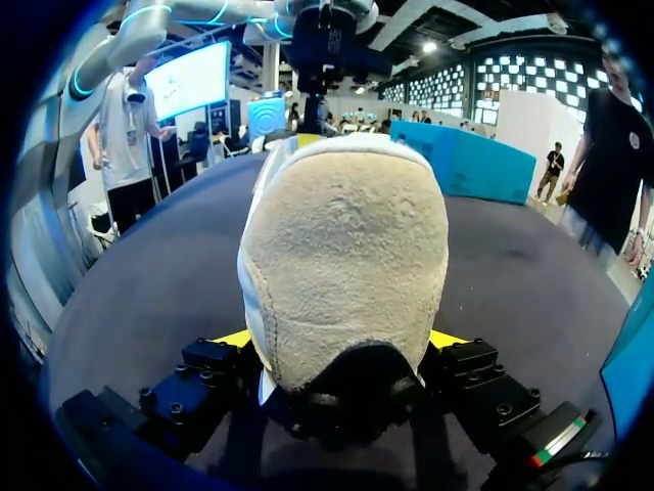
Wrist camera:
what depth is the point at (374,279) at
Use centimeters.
That's 6.3 centimeters.

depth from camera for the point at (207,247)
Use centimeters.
21.9 centimeters or so.

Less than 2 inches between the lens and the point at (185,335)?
No.

